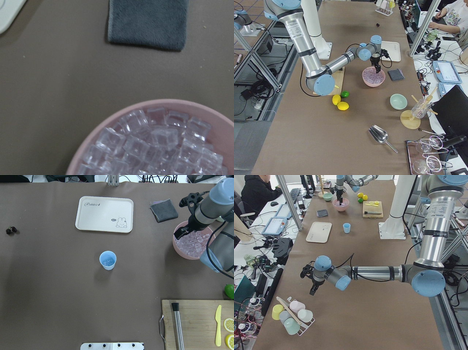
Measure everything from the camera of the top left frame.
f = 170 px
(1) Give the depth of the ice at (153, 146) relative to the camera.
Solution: 20.4 cm.
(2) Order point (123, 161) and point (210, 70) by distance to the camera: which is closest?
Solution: Point (123, 161).
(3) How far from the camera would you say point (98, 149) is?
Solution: 18.8 cm.
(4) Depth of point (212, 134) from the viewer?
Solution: 19.4 cm.
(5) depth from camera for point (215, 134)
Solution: 19.1 cm.
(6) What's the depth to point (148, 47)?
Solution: 27.4 cm.
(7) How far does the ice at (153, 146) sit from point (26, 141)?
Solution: 18.7 cm.
